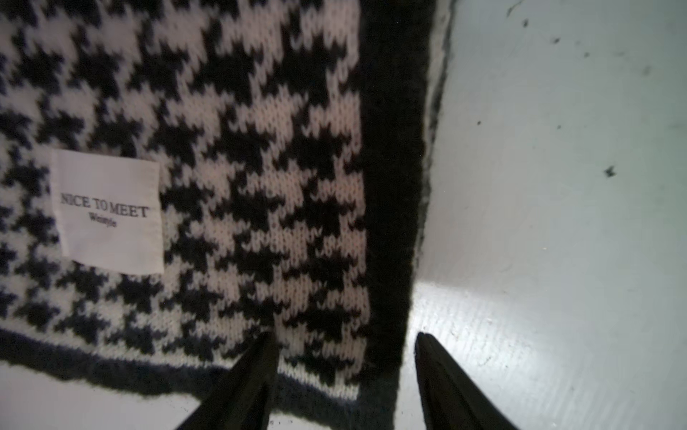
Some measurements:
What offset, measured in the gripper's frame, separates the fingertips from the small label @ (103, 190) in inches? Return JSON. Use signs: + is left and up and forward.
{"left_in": 3.5, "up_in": 2.1, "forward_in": 0.8}
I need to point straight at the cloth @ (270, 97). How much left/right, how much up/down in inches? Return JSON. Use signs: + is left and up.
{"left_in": 0.8, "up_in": 3.3}
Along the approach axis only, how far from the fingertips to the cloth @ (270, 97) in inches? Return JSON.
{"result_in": 0.5}
